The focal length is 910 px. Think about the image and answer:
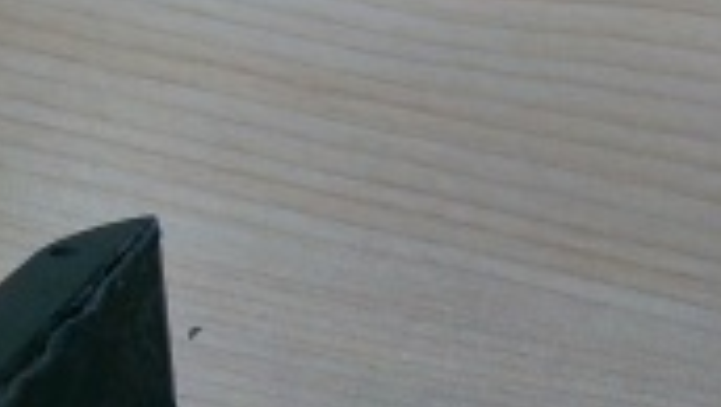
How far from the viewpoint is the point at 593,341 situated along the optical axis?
13.1 centimetres

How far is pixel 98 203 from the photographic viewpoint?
0.147m

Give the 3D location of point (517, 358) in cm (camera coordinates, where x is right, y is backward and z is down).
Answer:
(2.3, -13.0, 2.2)

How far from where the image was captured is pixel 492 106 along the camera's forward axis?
15.5 centimetres

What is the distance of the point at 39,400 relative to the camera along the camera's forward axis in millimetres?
71

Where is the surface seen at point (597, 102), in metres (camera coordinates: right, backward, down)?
(0.041, -0.154, -0.017)

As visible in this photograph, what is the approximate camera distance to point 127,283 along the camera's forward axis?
8.7 centimetres

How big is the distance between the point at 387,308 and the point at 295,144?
0.110 ft

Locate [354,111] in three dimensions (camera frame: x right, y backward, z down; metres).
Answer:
(-0.001, -0.155, -0.016)

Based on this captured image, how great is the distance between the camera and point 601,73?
158 mm

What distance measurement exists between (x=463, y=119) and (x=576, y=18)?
3.2cm

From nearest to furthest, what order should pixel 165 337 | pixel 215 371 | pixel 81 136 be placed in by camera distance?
1. pixel 165 337
2. pixel 215 371
3. pixel 81 136

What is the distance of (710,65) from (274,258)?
8.4 cm

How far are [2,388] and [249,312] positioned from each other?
69 mm

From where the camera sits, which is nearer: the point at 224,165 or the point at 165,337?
the point at 165,337

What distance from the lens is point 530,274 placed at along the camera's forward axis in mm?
137

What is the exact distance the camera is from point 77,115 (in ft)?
0.516

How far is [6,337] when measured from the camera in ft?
0.240

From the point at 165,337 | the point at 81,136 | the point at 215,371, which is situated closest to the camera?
the point at 165,337

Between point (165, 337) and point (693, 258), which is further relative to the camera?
point (693, 258)

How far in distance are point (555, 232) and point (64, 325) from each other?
0.084m

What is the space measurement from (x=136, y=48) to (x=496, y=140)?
0.066 metres

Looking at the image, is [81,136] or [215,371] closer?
[215,371]
